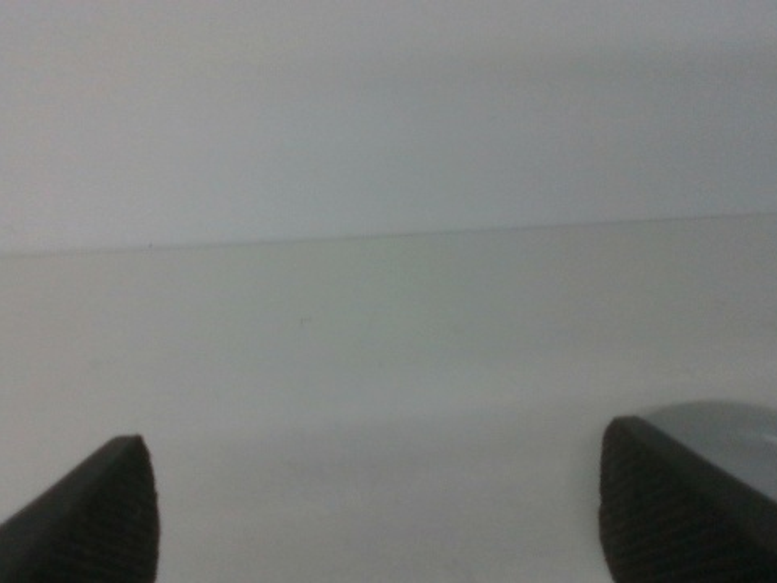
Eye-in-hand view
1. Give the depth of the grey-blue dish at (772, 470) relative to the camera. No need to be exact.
0.42 meters
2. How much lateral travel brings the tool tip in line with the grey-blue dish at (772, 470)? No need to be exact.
0.23 meters right
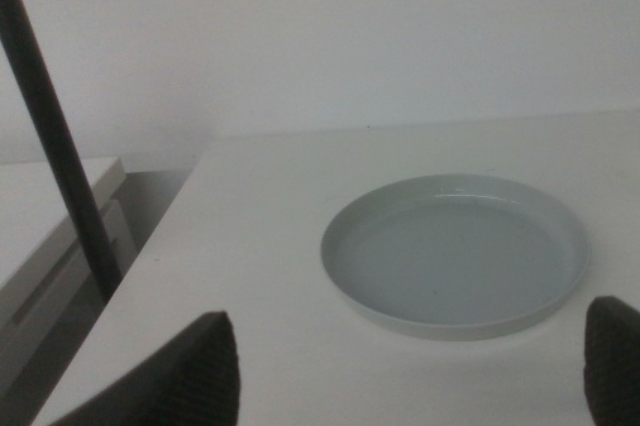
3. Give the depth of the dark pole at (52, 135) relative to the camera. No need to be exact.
0.40 meters
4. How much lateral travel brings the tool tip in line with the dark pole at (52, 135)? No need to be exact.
0.24 meters left
